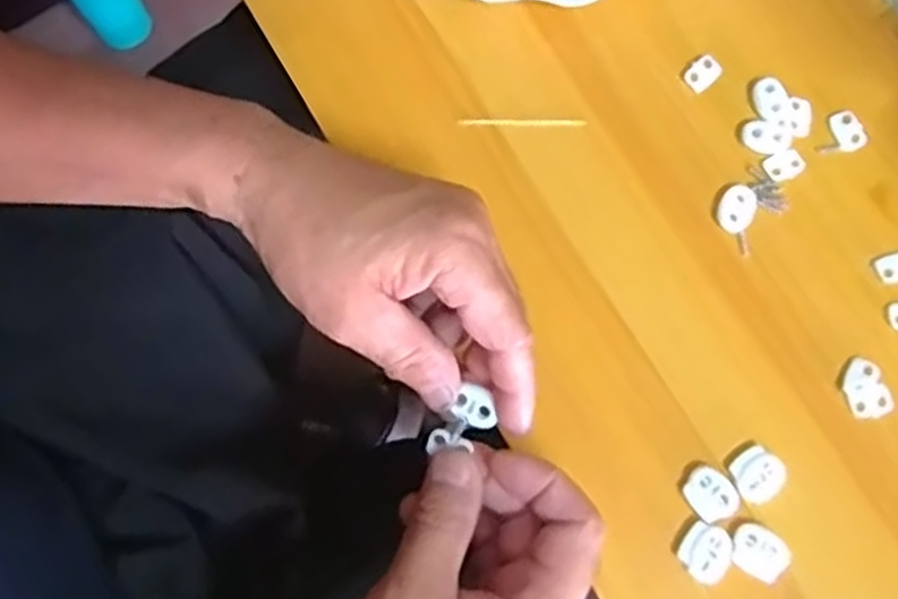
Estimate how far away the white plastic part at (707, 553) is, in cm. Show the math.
Endpoints: (703, 520), (703, 585)
Physical size ≈ 2.7 cm
Apparent size = 585 - 520 = 65 px
Focal length ≈ 850 px
Distance = focal length * physical size / apparent size = 850 * 2.7 / 65 = 35.3 cm
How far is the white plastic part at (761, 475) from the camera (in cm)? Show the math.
Endpoints: (739, 451), (775, 497)
Physical size ≈ 2.6 cm
Apparent size = sqrt((775 - 739)^2 + (497 - 451)^2) = 58 px
Distance = focal length * physical size / apparent size = 850 * 2.6 / 58 = 38.1 cm
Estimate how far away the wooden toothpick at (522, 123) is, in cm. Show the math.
Endpoints: (458, 123), (586, 123)
Physical size ≈ 6.3 cm
Apparent size = 586 - 458 = 128 px
Distance = focal length * physical size / apparent size = 850 * 6.3 / 128 = 41.8 cm
